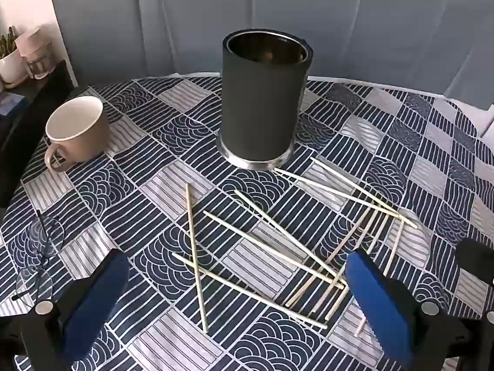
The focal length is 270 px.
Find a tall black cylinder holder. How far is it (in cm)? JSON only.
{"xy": [263, 101], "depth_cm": 29.7}
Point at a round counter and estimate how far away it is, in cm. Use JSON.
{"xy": [455, 153], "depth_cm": 43.2}
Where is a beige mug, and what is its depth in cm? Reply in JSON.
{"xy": [79, 134], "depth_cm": 32.0}
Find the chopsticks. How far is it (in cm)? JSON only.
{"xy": [267, 250], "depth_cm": 30.2}
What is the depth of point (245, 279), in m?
0.284
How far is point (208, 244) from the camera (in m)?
0.308
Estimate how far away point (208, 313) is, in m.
0.258
